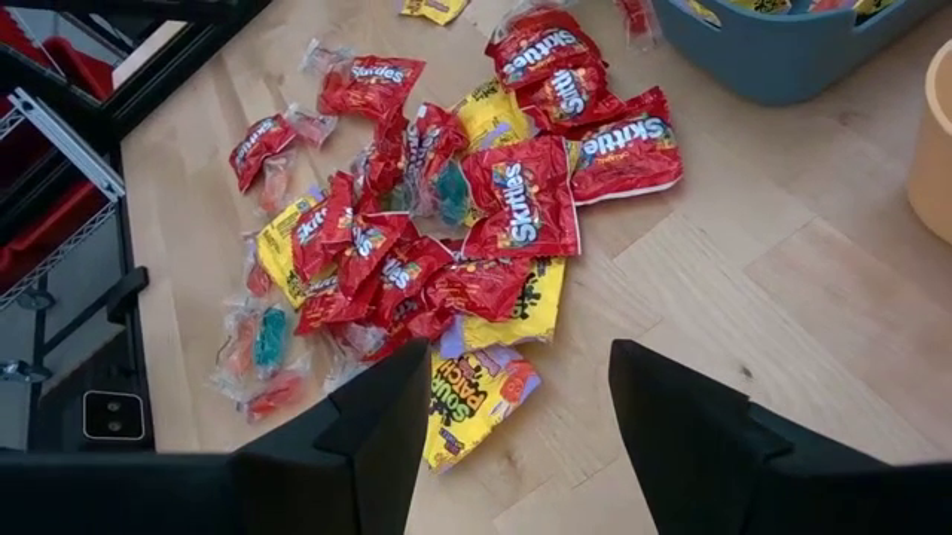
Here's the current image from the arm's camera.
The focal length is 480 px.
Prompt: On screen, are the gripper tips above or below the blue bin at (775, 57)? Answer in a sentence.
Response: In the picture, the gripper tips are below the blue bin at (775, 57).

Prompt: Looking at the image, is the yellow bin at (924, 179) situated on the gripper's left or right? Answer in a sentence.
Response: In the photo, the yellow bin at (924, 179) is found to the right of the gripper.

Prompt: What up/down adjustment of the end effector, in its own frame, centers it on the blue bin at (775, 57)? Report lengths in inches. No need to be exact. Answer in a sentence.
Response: In the gripper's frame, the vertical correction needed to align with the blue bin at (775, 57) is 3 in up.

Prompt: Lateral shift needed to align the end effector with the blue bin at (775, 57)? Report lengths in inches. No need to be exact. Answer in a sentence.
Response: With respect to the gripper tips, the lateral displacement of the blue bin at (775, 57) is 5 in to the right.

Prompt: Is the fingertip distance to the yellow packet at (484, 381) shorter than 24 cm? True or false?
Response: True.

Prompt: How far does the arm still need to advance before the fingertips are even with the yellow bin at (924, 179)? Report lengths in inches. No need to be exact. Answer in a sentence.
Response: Projected onto the approach axis, the distance from the fingertips to the yellow bin at (924, 179) comes to 4 in.

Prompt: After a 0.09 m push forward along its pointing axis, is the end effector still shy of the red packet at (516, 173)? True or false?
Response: True.

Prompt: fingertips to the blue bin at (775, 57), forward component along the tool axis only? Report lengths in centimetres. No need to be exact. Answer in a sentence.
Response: Along where the gripper points, the separation between its tips and the blue bin at (775, 57) is 16 cm.

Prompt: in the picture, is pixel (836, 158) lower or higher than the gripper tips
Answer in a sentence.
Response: In the picture, pixel (836, 158) appears higher than the gripper tips.

